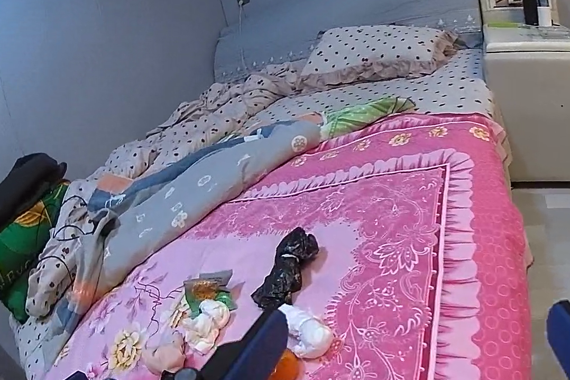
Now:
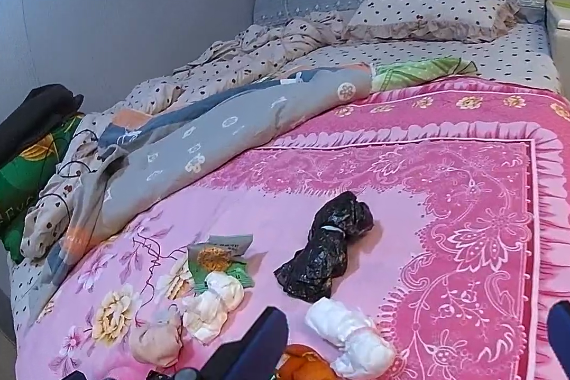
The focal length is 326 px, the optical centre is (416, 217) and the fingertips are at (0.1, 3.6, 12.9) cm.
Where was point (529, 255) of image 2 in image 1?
[435, 255]
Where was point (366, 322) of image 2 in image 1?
[313, 316]
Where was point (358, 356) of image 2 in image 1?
[306, 338]
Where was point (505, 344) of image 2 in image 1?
[414, 321]
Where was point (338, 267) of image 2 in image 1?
[295, 283]
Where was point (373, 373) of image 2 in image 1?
[318, 349]
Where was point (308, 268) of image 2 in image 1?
[273, 286]
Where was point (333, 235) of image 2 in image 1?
[289, 260]
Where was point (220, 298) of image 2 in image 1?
[212, 318]
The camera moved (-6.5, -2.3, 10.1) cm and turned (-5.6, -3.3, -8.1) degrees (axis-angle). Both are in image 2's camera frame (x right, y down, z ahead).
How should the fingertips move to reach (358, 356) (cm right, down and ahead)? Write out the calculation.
Match in image 1: (306, 338)
Lens distortion: large, but it has little effect on this depth
Corrected for the turn = (306, 338) rotated by (5.6, 3.3, 8.1) degrees = (316, 287)
Disparity in y = 287 - 356 = -69 px
Pixels from centre = 287 - 217 = 70 px
Depth = (focal length * move down - pixels from centre * move ahead) / disparity = (326 * (-2.3) - 70 * 10.1) / (-69) = (-749.8 - 707) / (-69) = -1456.8 / (-69) = 21.1 cm
Right of the camera ~ -4.1 cm
Down from the camera ~ 9.8 cm
Offset = (right, down, depth) - fingertips = (-4.1, 9.8, 21.1) - (0.1, 3.6, 12.9) = (-4.2, 6.2, 8.2) cm
Between the fingers? no
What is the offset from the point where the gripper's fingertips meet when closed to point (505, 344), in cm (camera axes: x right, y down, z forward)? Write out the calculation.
Match in image 1: (414, 321)
Lens distortion: too large to triangulate
Depth by eye ~ 23.3 cm
Right of the camera ~ 6.9 cm
Down from the camera ~ 9.8 cm
Offset = (right, down, depth) - fingertips = (6.9, 9.8, 23.3) - (0.1, 3.6, 12.9) = (6.8, 6.2, 10.4) cm
Between the fingers? no
